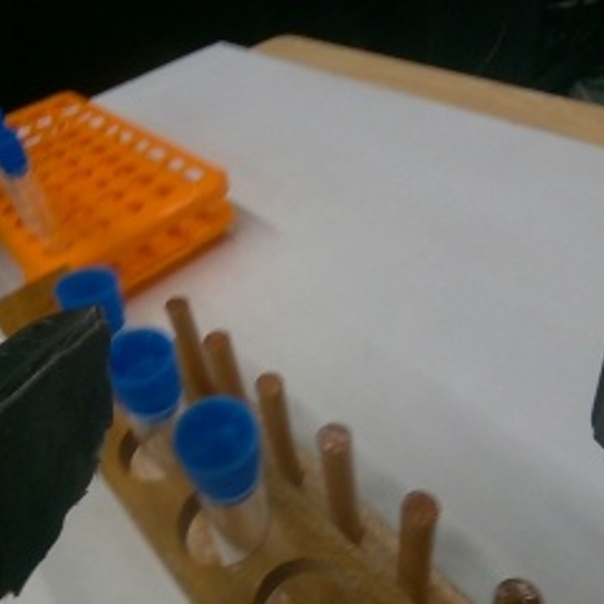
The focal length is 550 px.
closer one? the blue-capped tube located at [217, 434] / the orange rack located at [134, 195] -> blue-capped tube
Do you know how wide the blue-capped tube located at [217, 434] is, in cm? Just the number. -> 1.3
